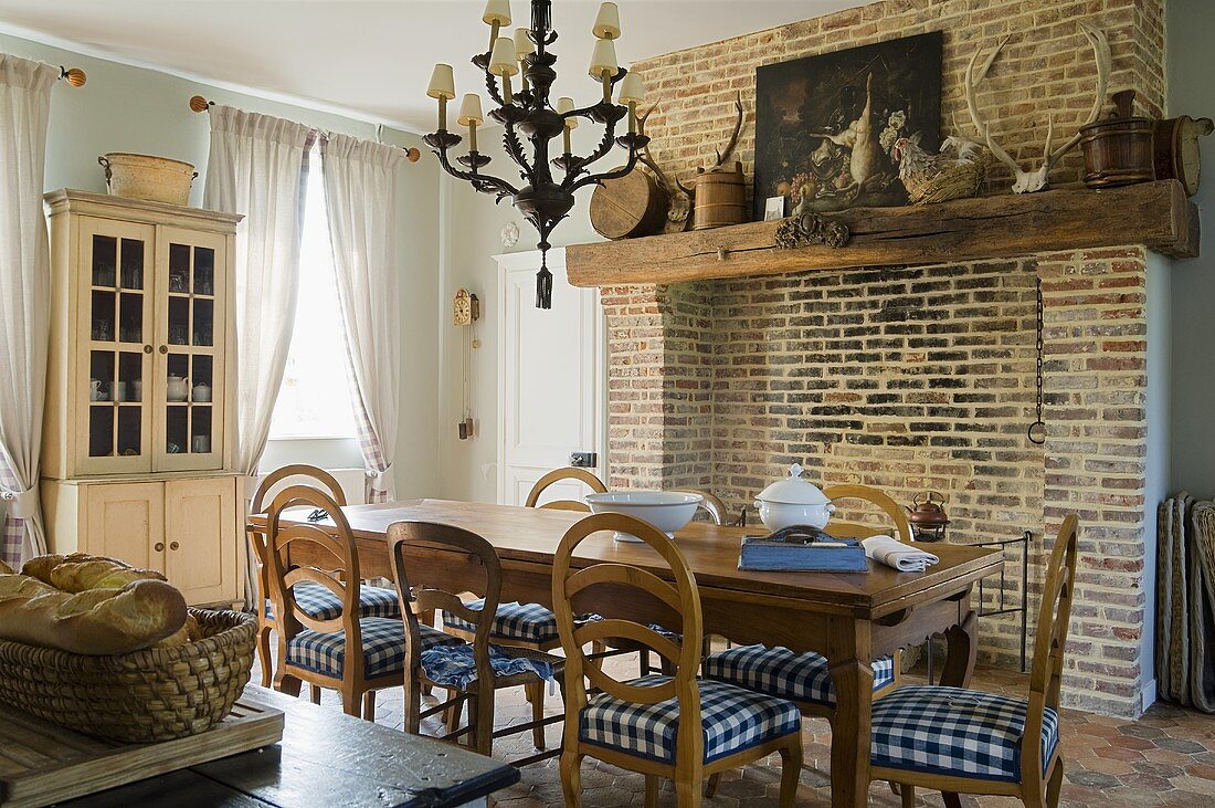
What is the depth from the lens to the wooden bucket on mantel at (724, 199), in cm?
510.5
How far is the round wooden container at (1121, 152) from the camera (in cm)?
392.6
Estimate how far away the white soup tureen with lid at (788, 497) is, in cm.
297.9
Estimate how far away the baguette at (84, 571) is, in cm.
105.4
